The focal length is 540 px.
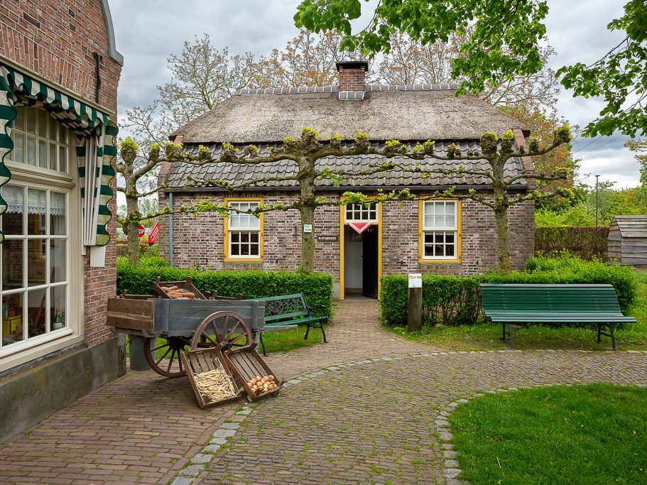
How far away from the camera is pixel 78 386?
608cm

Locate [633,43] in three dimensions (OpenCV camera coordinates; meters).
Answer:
(3.86, -2.47, 6.69)

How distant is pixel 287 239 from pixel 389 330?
5652 millimetres

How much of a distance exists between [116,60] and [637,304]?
35.7 feet

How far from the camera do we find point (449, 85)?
19060 mm

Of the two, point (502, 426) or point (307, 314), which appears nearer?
point (502, 426)

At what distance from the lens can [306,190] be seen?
11.4m

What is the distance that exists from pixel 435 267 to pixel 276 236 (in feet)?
15.0

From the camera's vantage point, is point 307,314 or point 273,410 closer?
point 273,410

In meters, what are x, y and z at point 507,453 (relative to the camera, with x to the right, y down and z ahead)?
(1.56, 1.78, 4.55)

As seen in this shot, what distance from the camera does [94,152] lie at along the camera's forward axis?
20.2 ft

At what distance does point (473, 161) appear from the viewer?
51.0 ft

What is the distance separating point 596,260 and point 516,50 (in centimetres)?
768

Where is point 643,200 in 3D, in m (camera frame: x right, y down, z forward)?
(19.19, -2.52, 32.30)

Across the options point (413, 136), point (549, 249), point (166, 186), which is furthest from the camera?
point (549, 249)

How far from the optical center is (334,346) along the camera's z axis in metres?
9.13

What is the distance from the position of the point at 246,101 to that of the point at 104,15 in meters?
12.3

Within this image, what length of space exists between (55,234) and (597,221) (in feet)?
139

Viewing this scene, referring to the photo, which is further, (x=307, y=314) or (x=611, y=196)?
(x=611, y=196)

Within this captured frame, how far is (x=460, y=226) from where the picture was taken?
49.4ft

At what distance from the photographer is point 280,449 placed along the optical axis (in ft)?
15.2

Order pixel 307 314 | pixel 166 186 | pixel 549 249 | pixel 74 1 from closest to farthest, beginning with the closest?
1. pixel 74 1
2. pixel 307 314
3. pixel 166 186
4. pixel 549 249

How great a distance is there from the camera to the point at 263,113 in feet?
59.2
